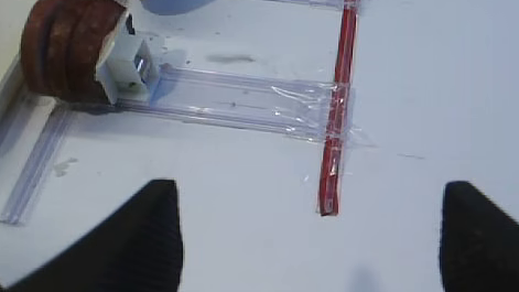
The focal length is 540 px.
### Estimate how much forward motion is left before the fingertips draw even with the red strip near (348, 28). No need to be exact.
about 26cm

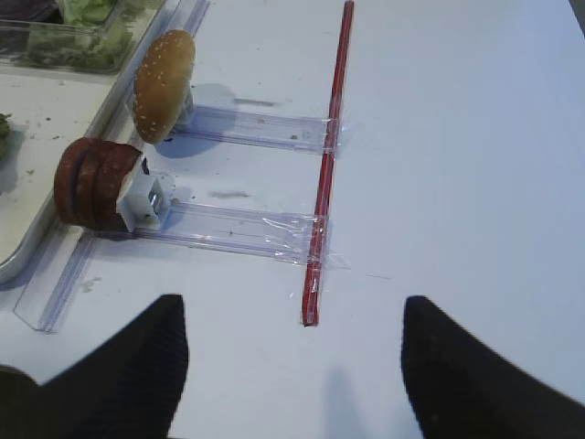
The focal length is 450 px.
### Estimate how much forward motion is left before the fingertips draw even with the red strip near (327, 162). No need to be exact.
about 27cm

